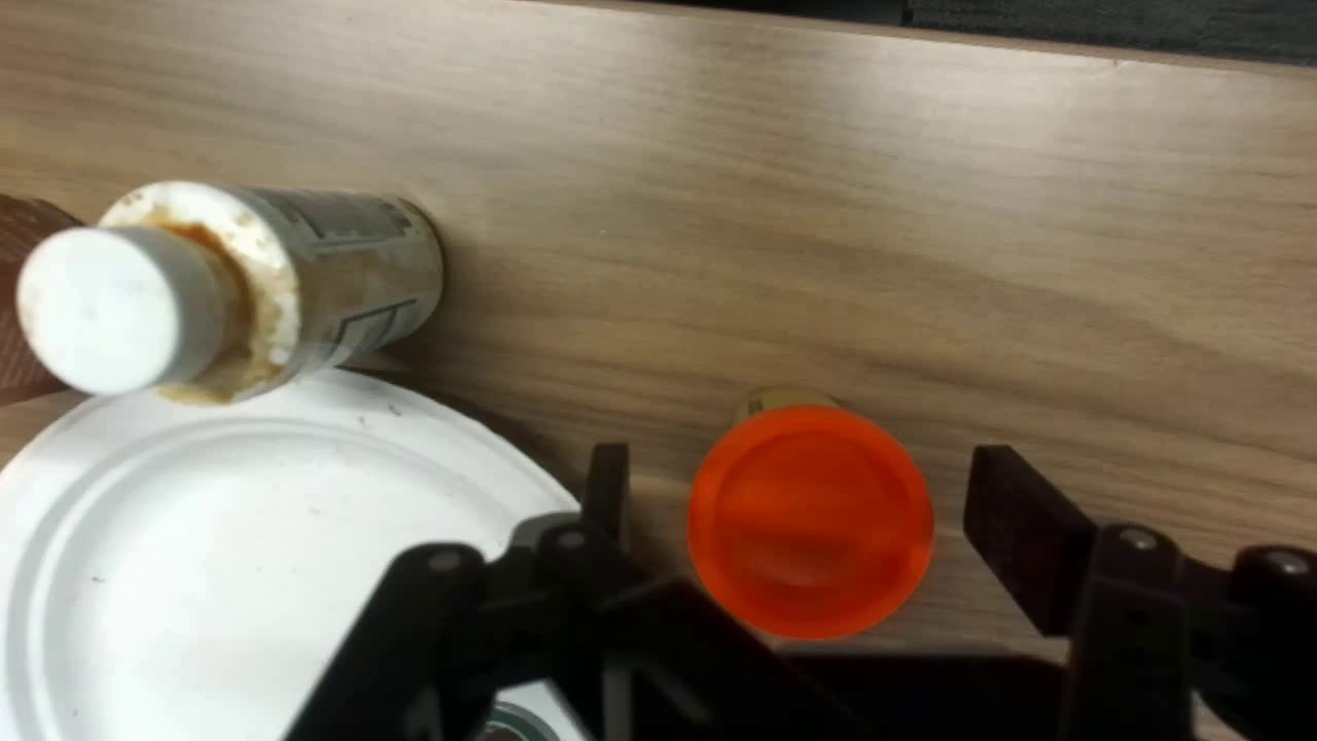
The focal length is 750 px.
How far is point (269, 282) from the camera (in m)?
0.135
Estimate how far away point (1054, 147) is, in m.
0.188
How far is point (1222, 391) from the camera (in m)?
0.197
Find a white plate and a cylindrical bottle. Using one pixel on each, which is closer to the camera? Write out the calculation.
White plate: at (208, 526), depth ≈ 23.0 cm
Cylindrical bottle: at (230, 286), depth ≈ 13.0 cm
Depths: 13.0 < 23.0
Closer to the camera: cylindrical bottle
